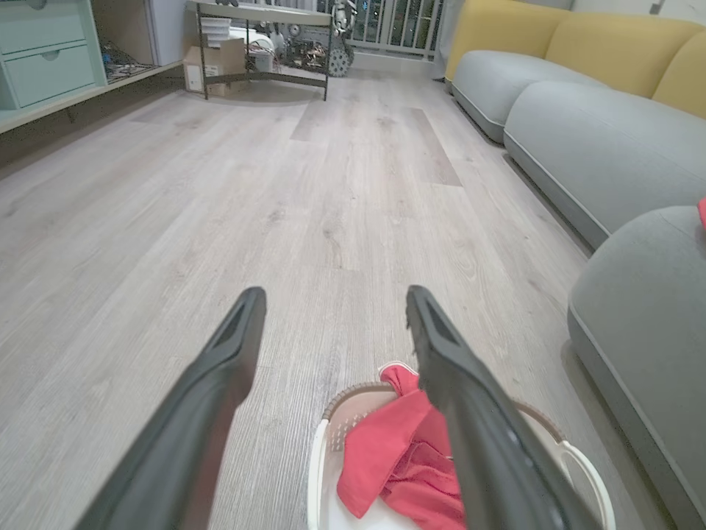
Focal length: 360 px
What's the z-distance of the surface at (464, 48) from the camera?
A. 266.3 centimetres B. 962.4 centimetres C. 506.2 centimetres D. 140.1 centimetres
A
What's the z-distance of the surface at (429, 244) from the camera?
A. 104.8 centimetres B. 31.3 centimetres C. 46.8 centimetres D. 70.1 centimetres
A
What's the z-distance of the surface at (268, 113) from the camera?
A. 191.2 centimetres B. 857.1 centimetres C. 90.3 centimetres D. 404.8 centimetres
A
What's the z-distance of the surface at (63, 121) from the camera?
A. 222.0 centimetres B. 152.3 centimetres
B
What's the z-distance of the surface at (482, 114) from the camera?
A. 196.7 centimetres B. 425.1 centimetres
A
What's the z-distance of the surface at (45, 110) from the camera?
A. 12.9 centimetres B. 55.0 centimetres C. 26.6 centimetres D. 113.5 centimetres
D
